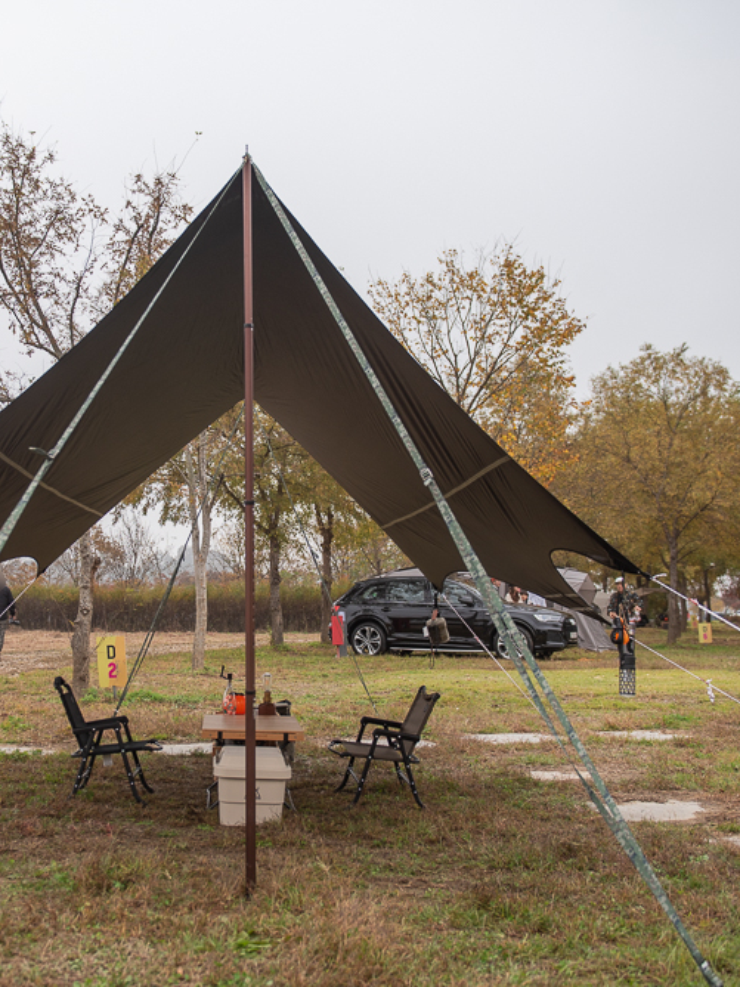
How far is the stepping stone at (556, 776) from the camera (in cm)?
632.8
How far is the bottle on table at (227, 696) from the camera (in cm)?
646.9
